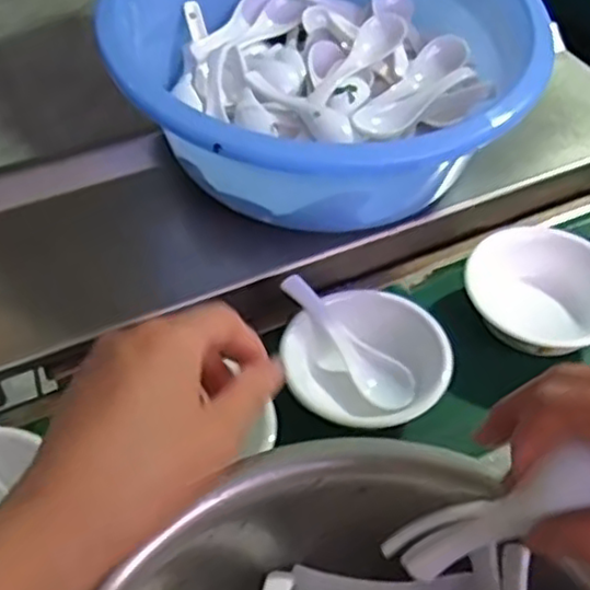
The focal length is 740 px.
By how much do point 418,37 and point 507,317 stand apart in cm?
27.0

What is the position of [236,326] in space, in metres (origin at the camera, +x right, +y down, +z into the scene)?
(-0.025, 0.014, 0.318)

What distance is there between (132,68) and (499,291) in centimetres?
29.8

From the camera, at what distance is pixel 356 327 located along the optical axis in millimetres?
514

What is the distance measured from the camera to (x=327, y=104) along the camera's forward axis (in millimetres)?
569

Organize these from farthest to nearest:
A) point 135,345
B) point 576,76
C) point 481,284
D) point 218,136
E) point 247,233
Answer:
point 576,76, point 247,233, point 481,284, point 218,136, point 135,345

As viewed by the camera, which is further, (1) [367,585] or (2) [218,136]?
(2) [218,136]

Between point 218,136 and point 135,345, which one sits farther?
point 218,136

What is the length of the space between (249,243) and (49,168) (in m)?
0.222

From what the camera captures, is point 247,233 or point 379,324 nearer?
point 379,324

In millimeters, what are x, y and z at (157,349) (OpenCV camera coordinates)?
(-49, 20, 266)

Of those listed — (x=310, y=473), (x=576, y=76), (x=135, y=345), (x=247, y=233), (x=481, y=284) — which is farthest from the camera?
(x=576, y=76)

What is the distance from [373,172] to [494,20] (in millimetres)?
202

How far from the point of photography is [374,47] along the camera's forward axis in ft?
2.011

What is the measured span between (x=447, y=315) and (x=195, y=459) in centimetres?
32.2

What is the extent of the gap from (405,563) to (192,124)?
11.58 inches

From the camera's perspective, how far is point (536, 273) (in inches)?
22.01

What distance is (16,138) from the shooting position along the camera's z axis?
2.309 m

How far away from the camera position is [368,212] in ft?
1.791

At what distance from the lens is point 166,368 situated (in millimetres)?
265

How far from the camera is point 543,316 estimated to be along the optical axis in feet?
1.783

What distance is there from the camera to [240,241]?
620 mm

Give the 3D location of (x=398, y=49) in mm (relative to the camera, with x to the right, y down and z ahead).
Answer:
(86, -202, 617)
